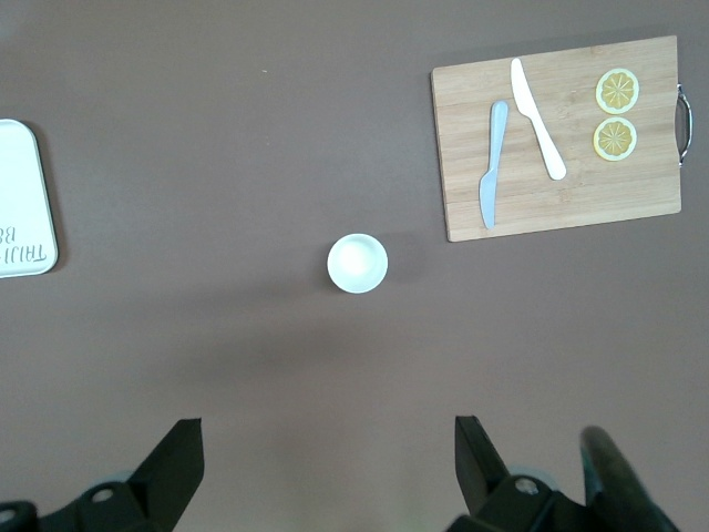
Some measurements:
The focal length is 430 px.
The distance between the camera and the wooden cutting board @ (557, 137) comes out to 23.4 inches.
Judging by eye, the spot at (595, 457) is 4.7 inches from the camera.
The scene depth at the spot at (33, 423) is 26.0 inches.
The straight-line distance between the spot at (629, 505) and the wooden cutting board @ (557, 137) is 23.5 inches.
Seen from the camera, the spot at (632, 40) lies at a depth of 23.2 inches.
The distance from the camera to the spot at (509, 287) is 24.9 inches.
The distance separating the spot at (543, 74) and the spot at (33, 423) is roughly 36.1 inches.
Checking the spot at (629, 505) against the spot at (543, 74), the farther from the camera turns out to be the spot at (543, 74).
